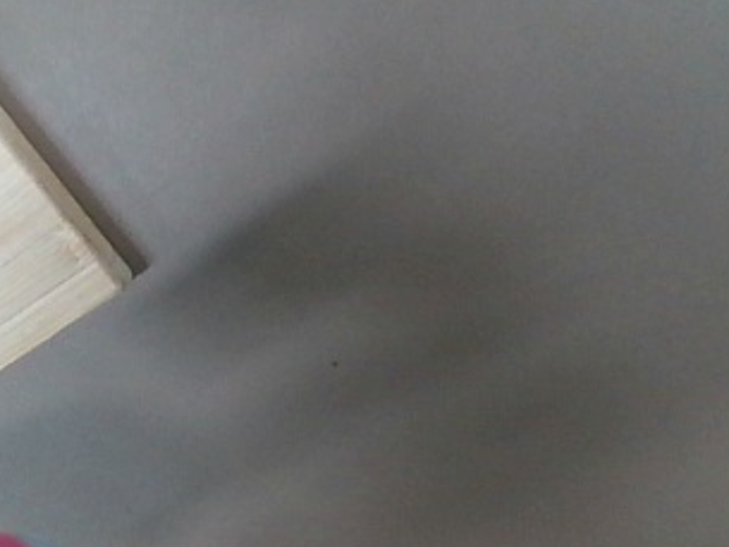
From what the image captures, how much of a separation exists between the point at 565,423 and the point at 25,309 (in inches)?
10.53

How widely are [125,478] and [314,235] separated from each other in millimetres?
188

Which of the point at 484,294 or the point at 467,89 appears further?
the point at 484,294

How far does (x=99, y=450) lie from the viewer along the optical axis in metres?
0.495

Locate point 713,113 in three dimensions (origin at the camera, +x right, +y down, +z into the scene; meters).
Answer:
(0.135, -0.061, 0.376)

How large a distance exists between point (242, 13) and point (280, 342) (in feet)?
0.498

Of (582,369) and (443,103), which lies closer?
(443,103)

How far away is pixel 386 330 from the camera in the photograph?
437mm

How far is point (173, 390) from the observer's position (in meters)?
0.471

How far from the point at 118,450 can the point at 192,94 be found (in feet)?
0.667

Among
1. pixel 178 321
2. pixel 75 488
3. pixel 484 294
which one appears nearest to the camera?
pixel 484 294

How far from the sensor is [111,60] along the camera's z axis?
0.402 metres

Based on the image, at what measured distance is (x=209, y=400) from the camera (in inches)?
18.48

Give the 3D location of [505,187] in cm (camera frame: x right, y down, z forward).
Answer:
(5.9, -3.5, 40.0)

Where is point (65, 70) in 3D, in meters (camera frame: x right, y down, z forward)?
(-0.130, -0.087, 0.407)

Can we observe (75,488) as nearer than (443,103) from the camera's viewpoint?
No

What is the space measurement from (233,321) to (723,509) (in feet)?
0.844

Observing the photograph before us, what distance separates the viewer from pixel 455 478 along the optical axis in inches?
18.40

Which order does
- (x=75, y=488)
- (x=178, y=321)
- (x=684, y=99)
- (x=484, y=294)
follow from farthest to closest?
1. (x=75, y=488)
2. (x=178, y=321)
3. (x=484, y=294)
4. (x=684, y=99)

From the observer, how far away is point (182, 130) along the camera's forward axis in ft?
1.347

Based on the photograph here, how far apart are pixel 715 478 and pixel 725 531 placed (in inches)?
1.32

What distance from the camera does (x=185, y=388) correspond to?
469 mm

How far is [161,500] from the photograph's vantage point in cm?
50.4
